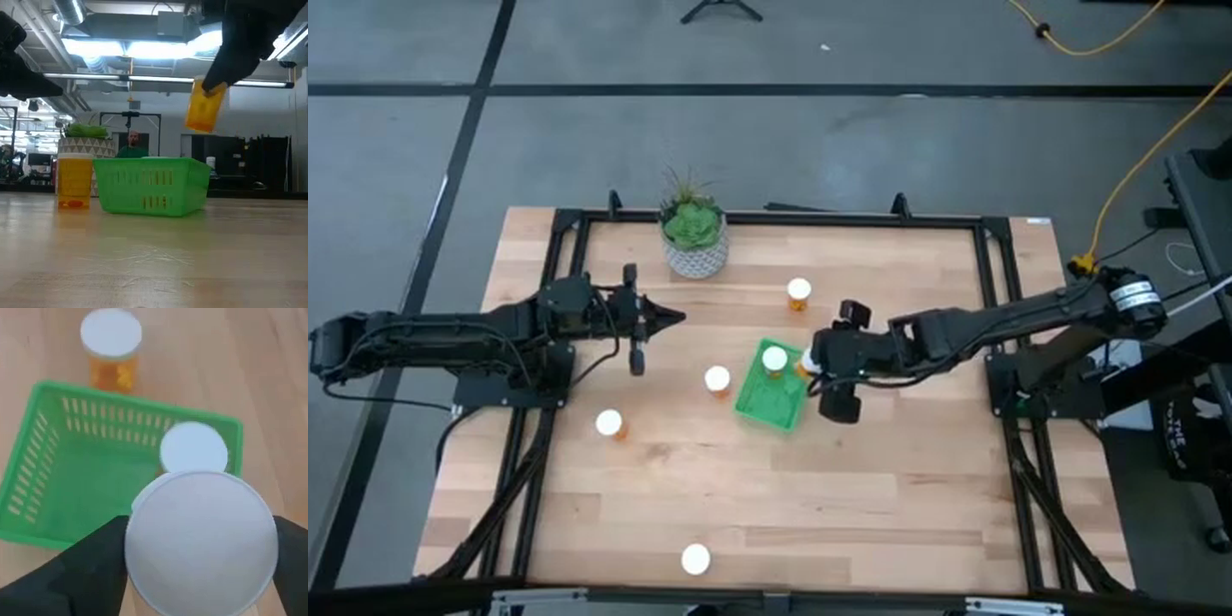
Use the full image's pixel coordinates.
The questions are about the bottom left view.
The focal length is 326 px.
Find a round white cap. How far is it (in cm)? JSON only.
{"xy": [200, 560], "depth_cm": 9.0}
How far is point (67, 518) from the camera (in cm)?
25.1
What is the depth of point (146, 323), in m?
0.321
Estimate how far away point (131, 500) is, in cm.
26.3
